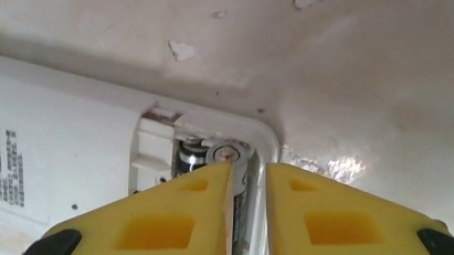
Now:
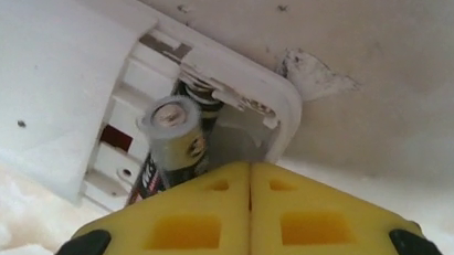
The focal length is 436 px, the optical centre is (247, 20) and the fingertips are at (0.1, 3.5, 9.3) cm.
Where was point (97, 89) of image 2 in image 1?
[119, 161]
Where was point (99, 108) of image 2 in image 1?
[124, 176]
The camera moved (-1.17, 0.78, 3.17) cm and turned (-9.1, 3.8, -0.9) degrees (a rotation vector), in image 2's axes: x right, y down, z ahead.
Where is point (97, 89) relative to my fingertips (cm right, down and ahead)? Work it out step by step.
In image 1: (119, 161)
Lens distortion: small
Corrected for the turn = (119, 161) rotated by (9.1, -3.8, 0.9) degrees = (91, 88)
Disparity in x = 91 - 97 = -6 px, too small to triangulate
Depth by eye: about 8.8 cm
Right of the camera = (x - centre x) * depth / focal length = (97 - 247) * 8.8 / 436 = -3.0 cm
Down from the camera = (y - centre y) * depth / focal length = (89 - 20) * 8.8 / 436 = 1.4 cm
Offset = (right, down, depth) - fingertips = (-3.0, 1.4, 8.8) - (0.1, 3.5, 9.3) = (-3.1, -2.1, -0.5) cm
If I closed now, would that point be between the fingertips? no
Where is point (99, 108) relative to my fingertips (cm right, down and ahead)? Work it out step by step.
In image 1: (124, 176)
Lens distortion: small
Corrected for the turn = (124, 176) rotated by (9.1, -3.8, 0.9) degrees = (96, 102)
Disparity in y = 102 - 108 = -6 px, too small to triangulate
Depth by eye: about 8.9 cm
Right of the camera = (x - centre x) * depth / focal length = (99 - 247) * 8.9 / 436 = -3.0 cm
Down from the camera = (y - centre y) * depth / focal length = (108 - 20) * 8.9 / 436 = 1.8 cm
Offset = (right, down, depth) - fingertips = (-3.0, 1.8, 8.9) - (0.1, 3.5, 9.3) = (-3.1, -1.7, -0.4) cm
If I closed now, would that point be between the fingertips? maybe
